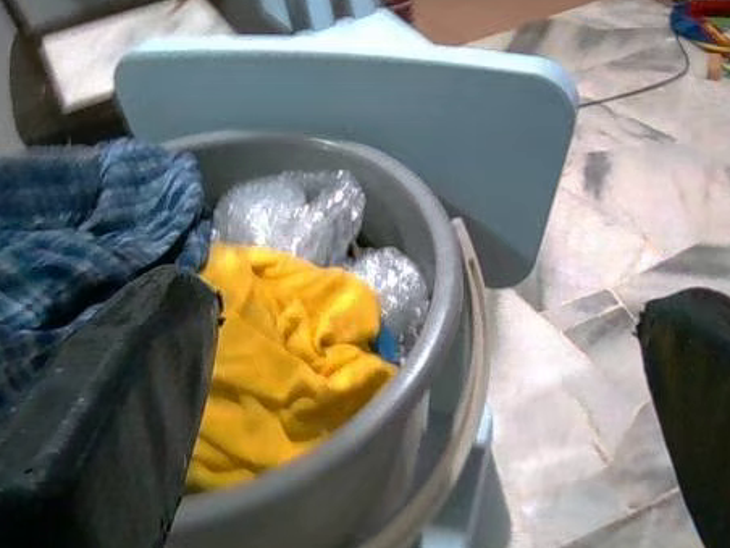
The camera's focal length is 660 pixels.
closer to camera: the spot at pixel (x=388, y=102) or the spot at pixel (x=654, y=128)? spot at pixel (x=388, y=102)
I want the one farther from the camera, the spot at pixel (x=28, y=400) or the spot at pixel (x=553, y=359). spot at pixel (x=553, y=359)
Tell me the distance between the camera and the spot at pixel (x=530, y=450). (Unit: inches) 37.0
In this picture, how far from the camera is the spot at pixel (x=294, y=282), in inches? 15.7
